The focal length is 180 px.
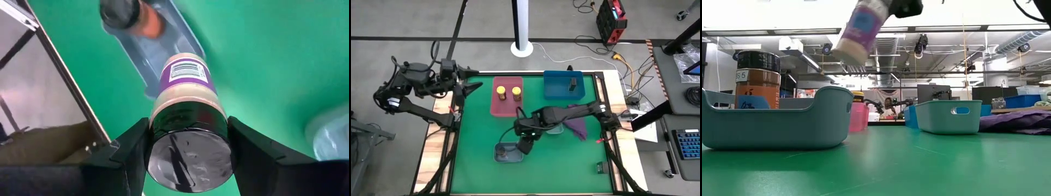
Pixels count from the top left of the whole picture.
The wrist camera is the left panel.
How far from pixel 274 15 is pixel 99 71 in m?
0.31

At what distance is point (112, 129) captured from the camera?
0.36 m

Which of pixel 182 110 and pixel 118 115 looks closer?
pixel 182 110

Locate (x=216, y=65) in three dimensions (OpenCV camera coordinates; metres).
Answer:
(0.067, -0.049, 0.276)

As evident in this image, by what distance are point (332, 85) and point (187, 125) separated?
0.854 ft

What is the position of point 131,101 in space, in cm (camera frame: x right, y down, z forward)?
(-7.8, 0.8, 33.5)

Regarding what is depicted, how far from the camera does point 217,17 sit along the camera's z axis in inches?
10.36

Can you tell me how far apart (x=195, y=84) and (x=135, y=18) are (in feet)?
0.46

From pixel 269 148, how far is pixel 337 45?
25.1 cm

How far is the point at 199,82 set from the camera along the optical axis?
11.2cm

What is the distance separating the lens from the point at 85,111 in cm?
37.3

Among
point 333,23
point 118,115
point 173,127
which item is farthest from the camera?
point 118,115

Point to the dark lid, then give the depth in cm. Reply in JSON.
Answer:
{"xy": [187, 155], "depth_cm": 8.5}

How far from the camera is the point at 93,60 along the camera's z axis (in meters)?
0.34

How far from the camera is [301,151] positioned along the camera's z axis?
262mm

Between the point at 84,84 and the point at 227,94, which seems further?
the point at 84,84

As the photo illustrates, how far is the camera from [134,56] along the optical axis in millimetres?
286

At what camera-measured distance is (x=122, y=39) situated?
0.939ft
